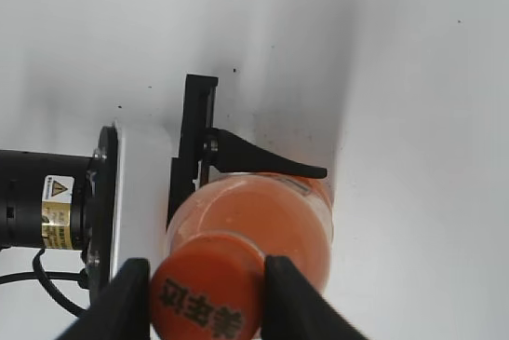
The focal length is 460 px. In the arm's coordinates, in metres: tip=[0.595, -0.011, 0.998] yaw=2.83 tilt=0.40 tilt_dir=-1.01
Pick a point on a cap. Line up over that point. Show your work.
Cap: at (207, 308)
Where the gripper would land: (209, 291)
Error right in the picture ≈ 0.004 m
Error up in the picture ≈ 0.002 m
Picture right, in the arm's axes = (cos(yaw), sin(yaw)) = (cos(2.83), sin(2.83)) = (-0.952, 0.307)
Picture up, in the arm's axes = (-sin(yaw), cos(yaw)) = (-0.307, -0.952)
Move = error right × picture right + error up × picture up = 0.004 × (-0.952, 0.307) + 0.002 × (-0.307, -0.952) = (-0.004, -0.001) m
Target = tip + move = (0.595, -0.011) + (-0.004, -0.001) = (0.591, -0.012) m
Length of the move = √((-0.004)² + (-0.001)²) = 0.004 m
Lined up to begin with (within 0.02 m)? 0.004 < 0.02, so yes
